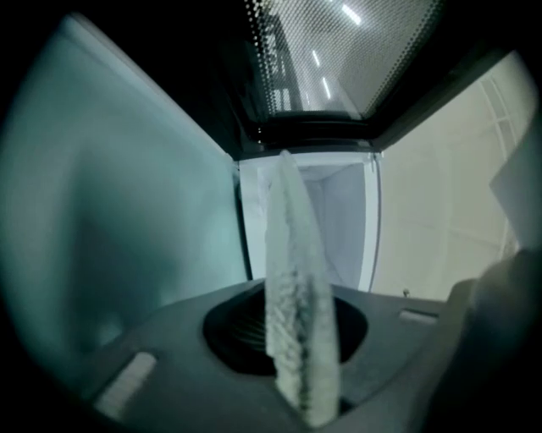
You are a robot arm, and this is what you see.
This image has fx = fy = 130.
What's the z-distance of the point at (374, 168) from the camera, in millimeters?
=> Approximately 178mm.
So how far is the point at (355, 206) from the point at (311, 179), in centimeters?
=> Approximately 23.4cm.
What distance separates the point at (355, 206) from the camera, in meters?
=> Approximately 0.222m.
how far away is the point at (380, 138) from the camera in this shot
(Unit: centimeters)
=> Approximately 13.1cm.
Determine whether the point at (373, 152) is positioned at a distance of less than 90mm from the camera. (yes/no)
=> No.
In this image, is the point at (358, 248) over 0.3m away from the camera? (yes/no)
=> No.
